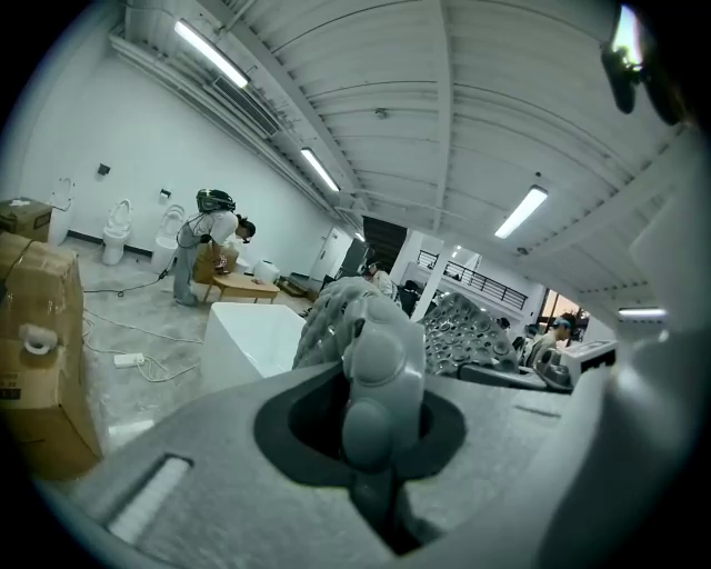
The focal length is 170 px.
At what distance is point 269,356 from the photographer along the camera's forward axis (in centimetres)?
131.0

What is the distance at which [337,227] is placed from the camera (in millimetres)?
5630

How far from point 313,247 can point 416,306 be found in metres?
3.494

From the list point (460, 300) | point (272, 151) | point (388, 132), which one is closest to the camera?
point (460, 300)

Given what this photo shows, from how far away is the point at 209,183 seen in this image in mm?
2137

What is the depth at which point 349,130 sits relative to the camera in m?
1.856

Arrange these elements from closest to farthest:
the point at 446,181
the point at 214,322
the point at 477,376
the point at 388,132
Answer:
the point at 477,376, the point at 214,322, the point at 388,132, the point at 446,181

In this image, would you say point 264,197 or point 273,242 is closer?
point 264,197

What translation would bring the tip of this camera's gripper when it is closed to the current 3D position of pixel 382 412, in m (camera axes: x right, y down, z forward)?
(0.007, 0.016, -0.037)

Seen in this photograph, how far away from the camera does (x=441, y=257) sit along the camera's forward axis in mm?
3251

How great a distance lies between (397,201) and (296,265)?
10.757ft

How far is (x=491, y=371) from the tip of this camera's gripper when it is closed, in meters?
0.157

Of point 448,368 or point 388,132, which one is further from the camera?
point 388,132

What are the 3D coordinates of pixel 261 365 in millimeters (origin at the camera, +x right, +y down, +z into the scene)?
(-768, 714, 1212)

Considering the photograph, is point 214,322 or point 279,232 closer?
point 214,322

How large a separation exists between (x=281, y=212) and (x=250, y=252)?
3.955ft

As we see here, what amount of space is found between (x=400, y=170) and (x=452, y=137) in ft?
3.460

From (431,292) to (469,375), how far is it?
3.379 m

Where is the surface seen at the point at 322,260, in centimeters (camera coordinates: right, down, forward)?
(-108.8, -67.5, 581.4)

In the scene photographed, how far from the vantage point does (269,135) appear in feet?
6.673

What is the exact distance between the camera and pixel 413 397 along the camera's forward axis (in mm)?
71

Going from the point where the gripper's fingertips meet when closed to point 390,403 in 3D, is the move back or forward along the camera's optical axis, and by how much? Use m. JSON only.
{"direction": "back", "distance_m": 0.037}

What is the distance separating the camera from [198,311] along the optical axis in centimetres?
155.1

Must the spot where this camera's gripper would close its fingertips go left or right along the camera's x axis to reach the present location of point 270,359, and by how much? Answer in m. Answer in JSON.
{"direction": "left", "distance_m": 0.736}

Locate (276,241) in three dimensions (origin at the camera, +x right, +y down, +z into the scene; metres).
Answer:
(-1.936, -0.951, 3.921)

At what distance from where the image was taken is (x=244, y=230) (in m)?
1.738

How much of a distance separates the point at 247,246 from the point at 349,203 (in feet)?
8.934
